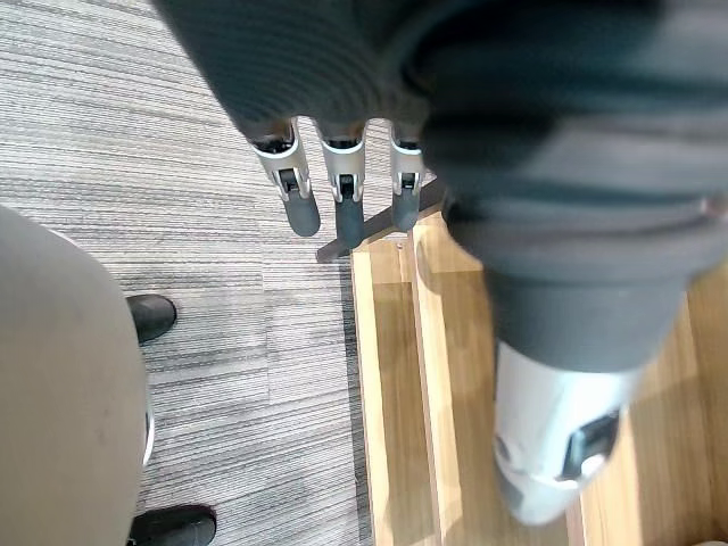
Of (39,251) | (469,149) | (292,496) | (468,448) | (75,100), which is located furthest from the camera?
(292,496)

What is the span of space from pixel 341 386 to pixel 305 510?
0.20 metres

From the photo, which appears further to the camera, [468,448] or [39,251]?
[468,448]

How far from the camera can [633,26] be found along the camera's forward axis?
1.58 inches

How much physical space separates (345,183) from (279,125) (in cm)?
6.4

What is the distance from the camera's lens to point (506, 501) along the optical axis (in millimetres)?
87

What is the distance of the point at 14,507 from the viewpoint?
0.11 meters

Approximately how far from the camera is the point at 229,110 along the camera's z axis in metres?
0.08

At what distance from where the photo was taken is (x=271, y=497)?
547 millimetres

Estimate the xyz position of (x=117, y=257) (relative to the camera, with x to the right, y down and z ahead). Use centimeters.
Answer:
(-35.7, -3.5, 48.0)

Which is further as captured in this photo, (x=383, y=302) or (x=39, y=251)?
(x=383, y=302)

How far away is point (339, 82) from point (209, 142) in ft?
1.88

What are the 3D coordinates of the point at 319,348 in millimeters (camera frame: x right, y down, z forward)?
(-97, 116, 604)

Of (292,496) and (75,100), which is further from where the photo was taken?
(292,496)

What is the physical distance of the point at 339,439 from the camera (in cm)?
60.9

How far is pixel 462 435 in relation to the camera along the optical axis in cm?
37.9

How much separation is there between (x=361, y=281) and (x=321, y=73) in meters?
0.48

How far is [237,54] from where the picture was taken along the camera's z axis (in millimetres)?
62

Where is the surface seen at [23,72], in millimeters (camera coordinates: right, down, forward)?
(-466, -279, 446)

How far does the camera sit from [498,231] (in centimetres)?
6.1

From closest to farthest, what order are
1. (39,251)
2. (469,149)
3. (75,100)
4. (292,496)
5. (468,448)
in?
(469,149)
(39,251)
(468,448)
(75,100)
(292,496)

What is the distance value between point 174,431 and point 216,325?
15.7cm

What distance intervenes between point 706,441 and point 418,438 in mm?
345
